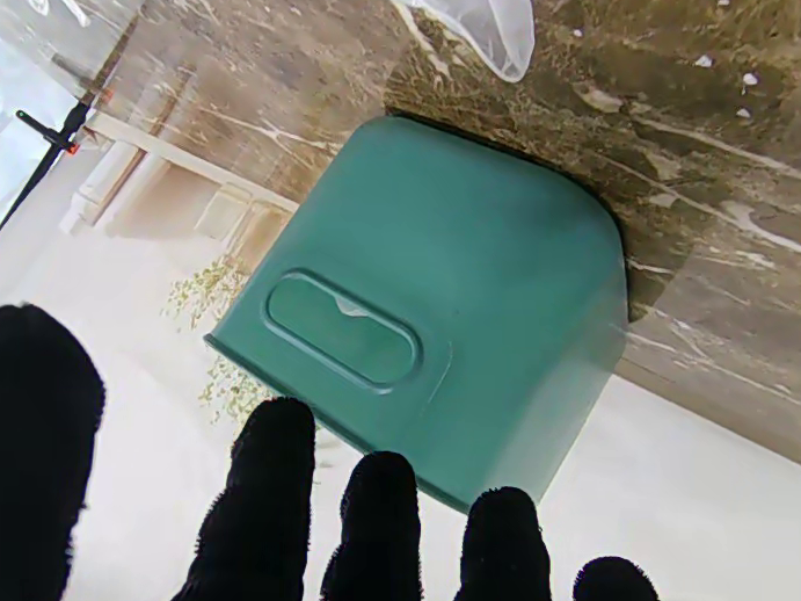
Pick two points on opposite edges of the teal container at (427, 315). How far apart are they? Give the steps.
Real span: about 14.5 cm
Edge pixels: (353, 446), (546, 170)
Span in pixels = sqrt((546 - 353)^2 + (446 - 170)^2) = 337 px
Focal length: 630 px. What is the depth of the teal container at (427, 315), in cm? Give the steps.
Distance = focal length * real span / span in pixels = 630 * 14.5 / 337 = 27.1 cm
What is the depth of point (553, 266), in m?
0.269
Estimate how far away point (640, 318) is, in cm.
39.2
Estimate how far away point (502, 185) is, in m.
0.275
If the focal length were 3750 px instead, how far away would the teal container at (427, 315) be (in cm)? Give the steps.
Distance = focal length * real span / span in pixels = 3750 * 14.5 / 337 = 161.4 cm
